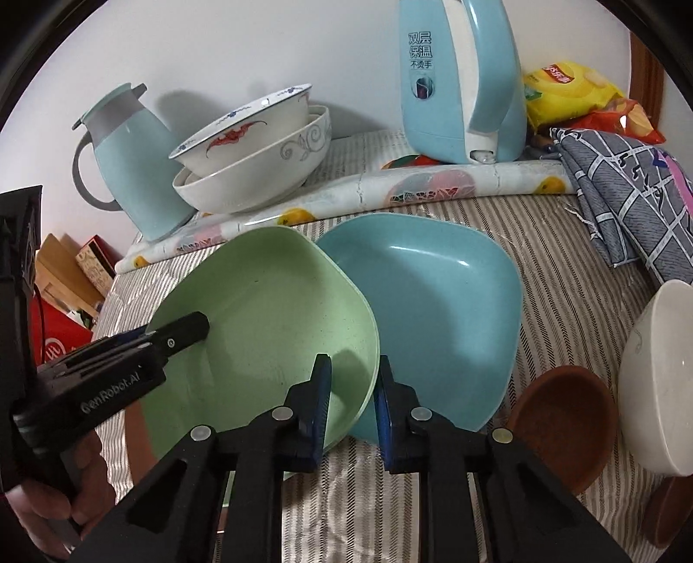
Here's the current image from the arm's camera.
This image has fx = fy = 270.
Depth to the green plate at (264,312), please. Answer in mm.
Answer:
around 160 mm
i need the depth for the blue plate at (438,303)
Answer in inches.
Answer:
around 6.5 in
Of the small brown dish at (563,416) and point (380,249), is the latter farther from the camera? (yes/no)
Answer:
yes
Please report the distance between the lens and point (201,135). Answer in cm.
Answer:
around 26.8 cm
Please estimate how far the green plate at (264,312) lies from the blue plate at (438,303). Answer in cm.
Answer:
around 10.9 cm
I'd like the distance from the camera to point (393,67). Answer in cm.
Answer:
around 25.7 cm
